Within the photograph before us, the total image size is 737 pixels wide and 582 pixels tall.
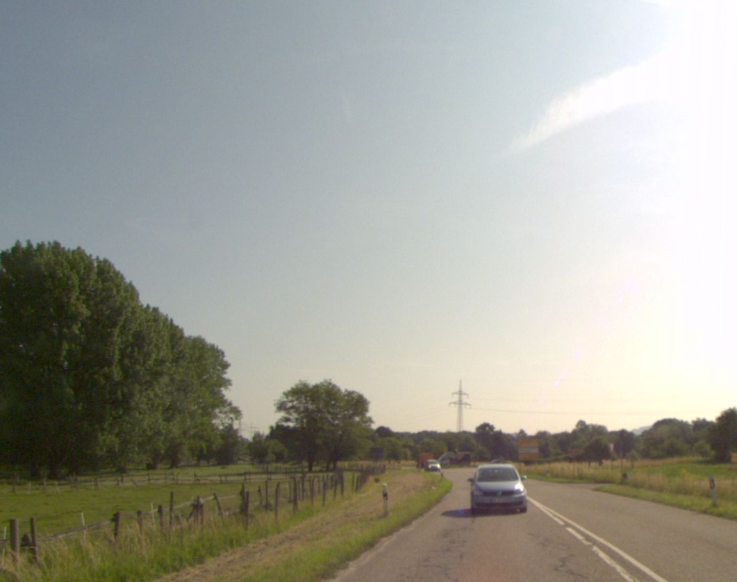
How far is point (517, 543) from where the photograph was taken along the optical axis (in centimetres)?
1169

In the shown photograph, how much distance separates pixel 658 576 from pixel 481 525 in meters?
8.20

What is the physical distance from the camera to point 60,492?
63.9 meters

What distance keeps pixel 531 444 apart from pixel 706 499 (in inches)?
1932

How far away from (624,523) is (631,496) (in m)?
10.1

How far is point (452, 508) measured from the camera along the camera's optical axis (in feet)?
74.4

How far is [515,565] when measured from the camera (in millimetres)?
9008

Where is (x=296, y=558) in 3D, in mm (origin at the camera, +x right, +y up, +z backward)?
(-1340, -4803, -11327)

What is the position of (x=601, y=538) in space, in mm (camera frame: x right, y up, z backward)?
(4807, -4953, -11863)

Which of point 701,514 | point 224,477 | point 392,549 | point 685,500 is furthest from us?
point 224,477

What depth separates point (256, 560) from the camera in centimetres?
1265

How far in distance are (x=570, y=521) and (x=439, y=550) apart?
606cm

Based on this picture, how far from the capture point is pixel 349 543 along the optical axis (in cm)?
1304

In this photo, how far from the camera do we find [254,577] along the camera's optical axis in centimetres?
944

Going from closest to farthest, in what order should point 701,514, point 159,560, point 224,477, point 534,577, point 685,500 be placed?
point 534,577 → point 159,560 → point 701,514 → point 685,500 → point 224,477

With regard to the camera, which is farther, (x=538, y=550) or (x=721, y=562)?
(x=538, y=550)

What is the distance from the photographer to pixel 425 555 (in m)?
10.8

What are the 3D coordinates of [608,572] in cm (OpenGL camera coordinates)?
(345, -395, -815)

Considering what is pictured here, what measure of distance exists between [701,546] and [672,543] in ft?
2.08

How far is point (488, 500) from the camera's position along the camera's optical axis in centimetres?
1799

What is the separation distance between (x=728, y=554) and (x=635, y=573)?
234 centimetres

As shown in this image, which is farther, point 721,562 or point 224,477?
point 224,477
